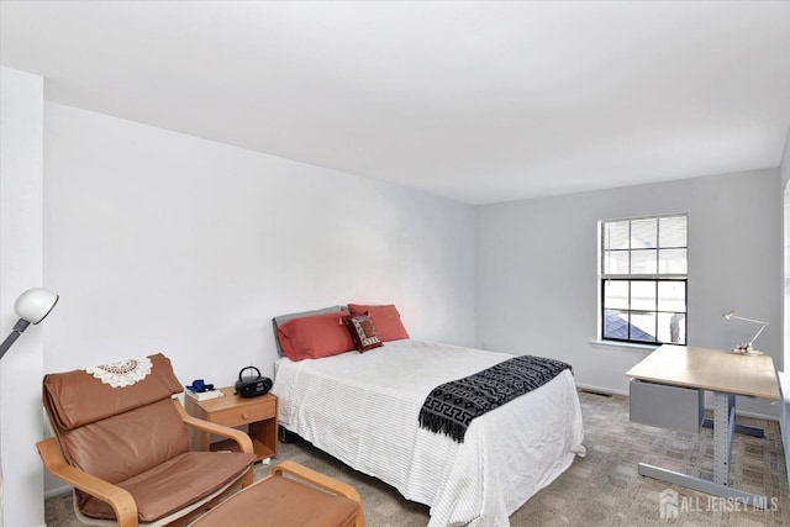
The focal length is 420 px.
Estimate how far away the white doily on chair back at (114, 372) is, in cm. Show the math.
Edge pixels: (87, 373), (151, 360)
Real size ≈ 38.2 cm
Apparent size = √((151 − 87)² + (373 − 360)²) = 65 px
Distance from the camera = focal length × real size ÷ apparent size = 420 × 38.2 ÷ 65 = 246.8 cm
